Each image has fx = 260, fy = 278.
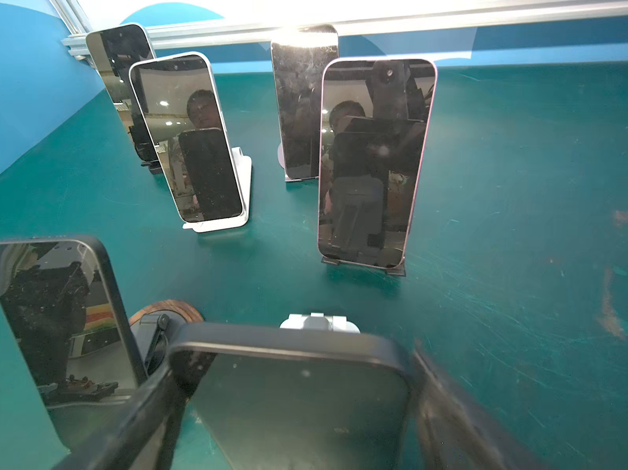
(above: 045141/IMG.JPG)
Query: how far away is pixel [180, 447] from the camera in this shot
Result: I'd say 19.0cm.
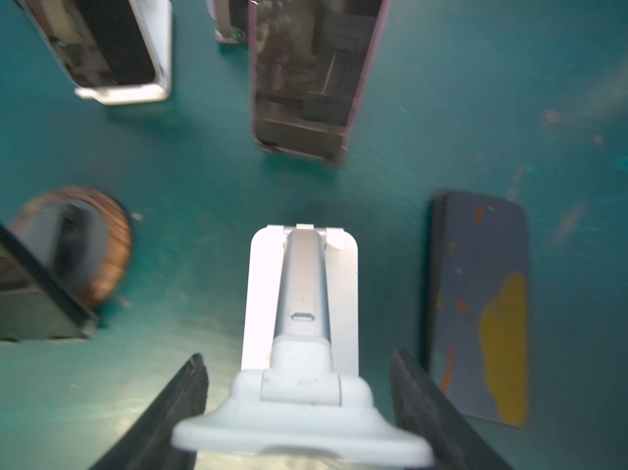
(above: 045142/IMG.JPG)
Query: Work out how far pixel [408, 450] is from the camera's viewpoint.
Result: It's 7.0cm away.
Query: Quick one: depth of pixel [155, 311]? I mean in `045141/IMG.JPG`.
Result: About 24.0cm from the camera.
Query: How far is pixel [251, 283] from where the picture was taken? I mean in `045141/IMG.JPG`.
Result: I'd say 25.5cm.
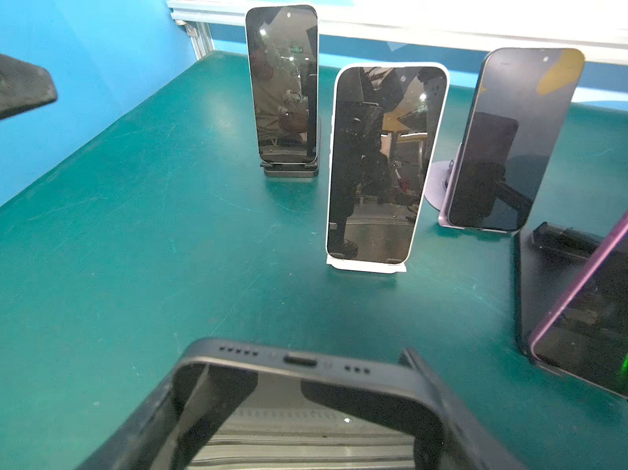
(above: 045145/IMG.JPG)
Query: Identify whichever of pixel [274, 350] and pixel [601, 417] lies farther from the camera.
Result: pixel [601, 417]
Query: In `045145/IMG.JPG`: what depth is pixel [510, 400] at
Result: Maybe 20.7cm.
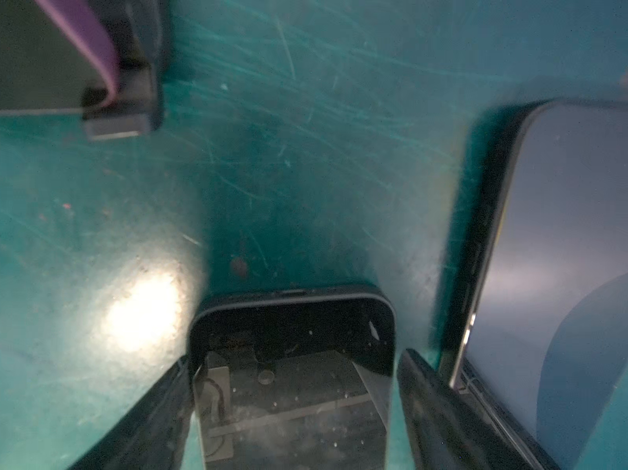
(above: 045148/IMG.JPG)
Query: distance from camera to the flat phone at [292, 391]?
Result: Approximately 8.9cm.
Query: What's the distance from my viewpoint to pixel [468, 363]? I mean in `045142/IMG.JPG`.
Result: Close to 20.2cm.
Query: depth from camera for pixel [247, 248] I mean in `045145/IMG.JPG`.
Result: Maybe 27.5cm.
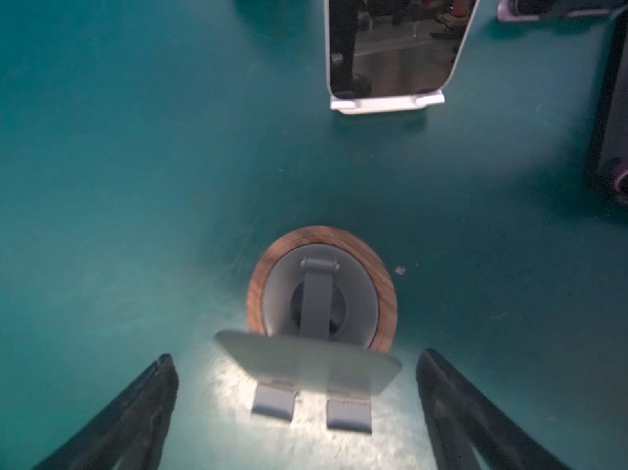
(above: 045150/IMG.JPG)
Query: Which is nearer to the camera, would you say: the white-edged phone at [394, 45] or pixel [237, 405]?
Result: I'd say the white-edged phone at [394, 45].
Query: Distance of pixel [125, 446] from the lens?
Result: The depth is 7.0cm.
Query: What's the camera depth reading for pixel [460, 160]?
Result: I'd say 17.8cm.
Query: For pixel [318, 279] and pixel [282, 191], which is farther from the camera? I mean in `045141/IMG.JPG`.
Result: Pixel [282, 191] is further away.
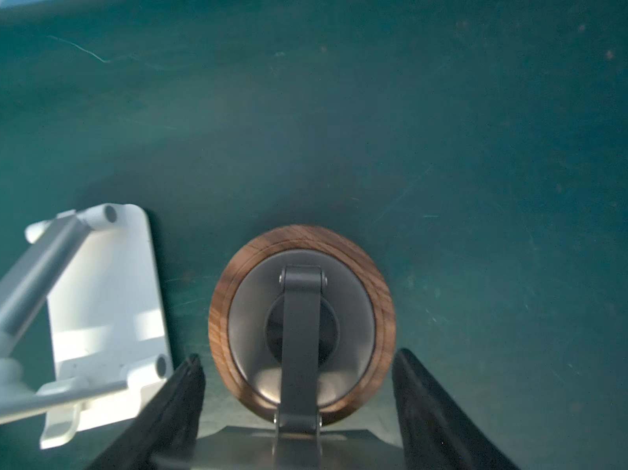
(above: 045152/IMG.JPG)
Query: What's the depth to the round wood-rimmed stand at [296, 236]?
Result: It's 13.5cm away.
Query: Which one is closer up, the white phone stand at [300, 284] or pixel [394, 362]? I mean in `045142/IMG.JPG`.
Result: Looks like pixel [394, 362].
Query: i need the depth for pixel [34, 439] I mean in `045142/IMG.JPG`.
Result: Looks like 16.8cm.
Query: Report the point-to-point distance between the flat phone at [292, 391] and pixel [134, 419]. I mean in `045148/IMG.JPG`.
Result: About 4.5cm, straight-line.
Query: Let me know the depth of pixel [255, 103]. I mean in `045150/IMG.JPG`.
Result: I'd say 19.5cm.
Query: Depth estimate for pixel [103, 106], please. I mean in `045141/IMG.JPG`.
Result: It's about 50.6cm away.
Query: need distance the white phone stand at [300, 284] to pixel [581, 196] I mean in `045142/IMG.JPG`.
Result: Approximately 26.6cm.
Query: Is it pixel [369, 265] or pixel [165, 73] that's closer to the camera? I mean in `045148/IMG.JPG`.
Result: Pixel [165, 73], by the look of it.
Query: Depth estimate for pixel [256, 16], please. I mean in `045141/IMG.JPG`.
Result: Somewhere near 45.0cm.
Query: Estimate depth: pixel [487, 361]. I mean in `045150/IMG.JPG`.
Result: Around 16.6cm.
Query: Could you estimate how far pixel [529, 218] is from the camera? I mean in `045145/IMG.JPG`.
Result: The depth is 29.1cm.
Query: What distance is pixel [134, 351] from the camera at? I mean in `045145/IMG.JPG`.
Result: Roughly 22.1cm from the viewpoint.
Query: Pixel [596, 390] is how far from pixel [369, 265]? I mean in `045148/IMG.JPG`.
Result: About 12.1cm.
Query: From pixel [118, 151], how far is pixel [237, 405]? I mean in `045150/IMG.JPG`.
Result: Somewhere around 20.3cm.
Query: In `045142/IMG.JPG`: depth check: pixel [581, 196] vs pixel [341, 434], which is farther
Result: Pixel [581, 196] lies farther out.
